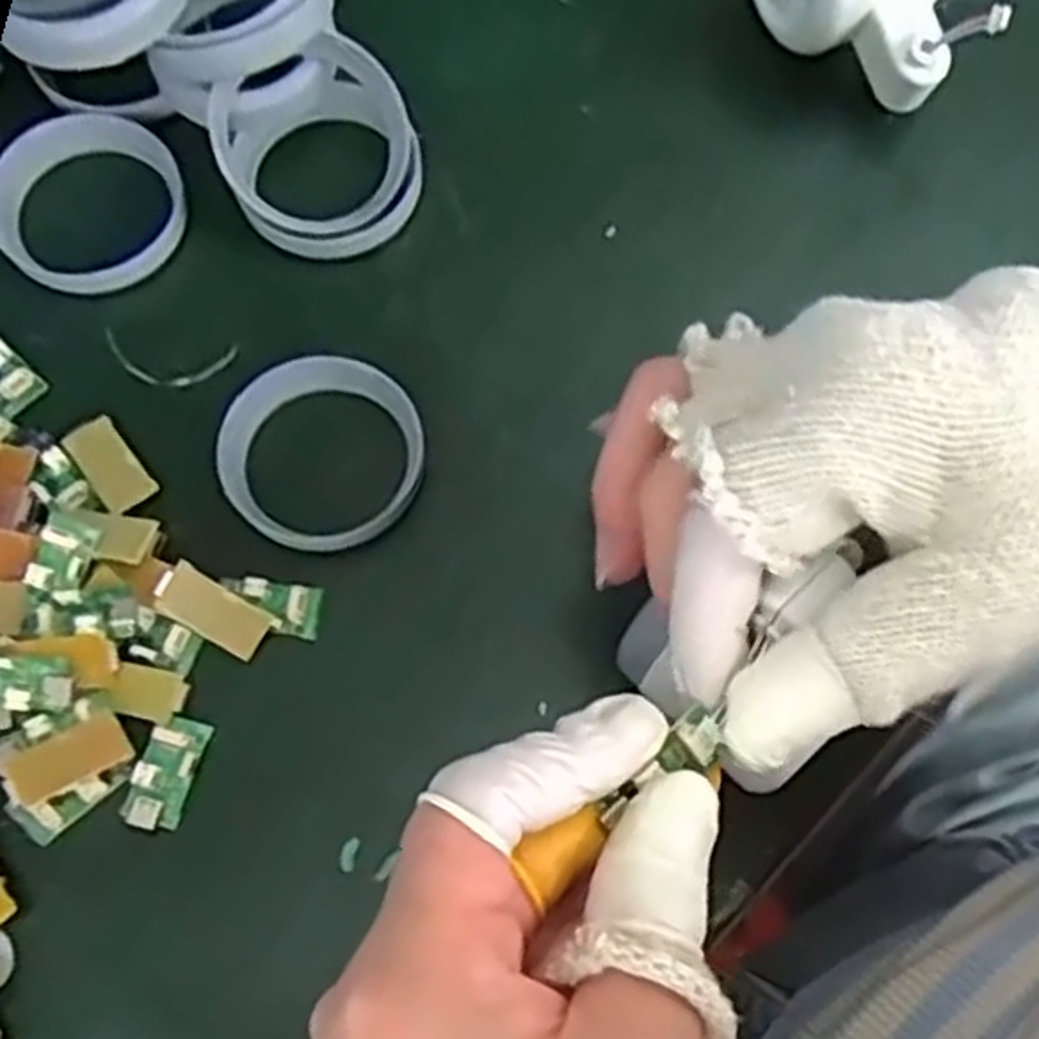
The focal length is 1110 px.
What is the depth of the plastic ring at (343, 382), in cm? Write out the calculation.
Opposite edges: (214, 453), (425, 453)
Actual span ≈ 6.3 cm
Apparent span = 425 − 214 = 211 px
Distance from the camera = focal length × actual span / apparent span = 1110 × 6.3 / 211 = 33.1 cm
